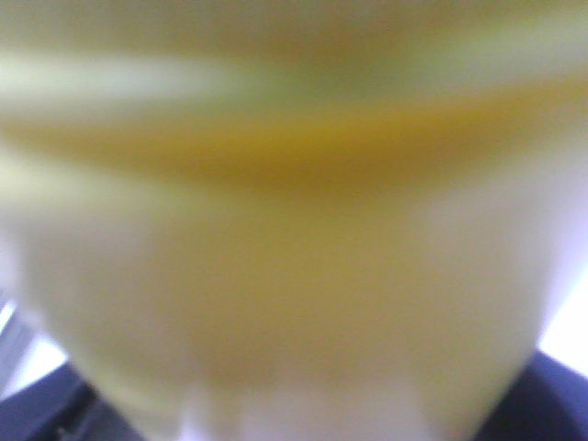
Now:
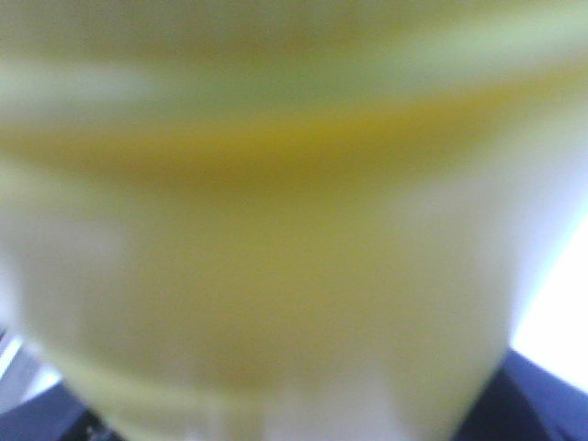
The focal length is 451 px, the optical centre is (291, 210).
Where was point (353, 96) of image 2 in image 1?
[312, 81]
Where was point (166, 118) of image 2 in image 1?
[134, 116]
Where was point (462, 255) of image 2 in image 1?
[427, 212]
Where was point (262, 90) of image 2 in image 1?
[226, 82]
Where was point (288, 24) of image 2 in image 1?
[246, 21]
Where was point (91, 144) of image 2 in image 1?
[60, 146]
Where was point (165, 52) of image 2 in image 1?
[129, 56]
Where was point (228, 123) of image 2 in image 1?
[195, 114]
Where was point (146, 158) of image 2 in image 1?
[117, 153]
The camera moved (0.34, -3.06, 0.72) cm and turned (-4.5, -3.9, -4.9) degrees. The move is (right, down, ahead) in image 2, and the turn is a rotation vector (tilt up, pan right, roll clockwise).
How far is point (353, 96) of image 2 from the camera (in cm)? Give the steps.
Match in image 1: (312, 81)
Lens distortion: small
With the camera's turn undone = (312, 81) rotated by (4.5, 3.9, 4.9) degrees = (357, 44)
Disparity in y = 44 - 96 = -52 px
Pixels from centre = 44 - 210 = -166 px
Depth = (focal length · move down - pixels from centre · move ahead) / disparity = (451 · (-3.06) - (-166) · 0.72) / (-52) = (-1380.06 - (-119.52)) / (-52) = -1260.54 / (-52) = 24.2 cm
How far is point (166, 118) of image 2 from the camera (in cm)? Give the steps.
Match in image 1: (134, 116)
Lens distortion: small
With the camera's turn undone = (134, 116) rotated by (4.5, 3.9, 4.9) degrees = (175, 69)
Disparity in y = 69 - 118 = -49 px
Pixels from centre = 69 - 210 = -141 px
Depth = (focal length · move down - pixels from centre · move ahead) / disparity = (451 · (-3.06) - (-141) · 0.72) / (-49) = (-1380.06 - (-101.52)) / (-49) = -1278.54 / (-49) = 26.1 cm
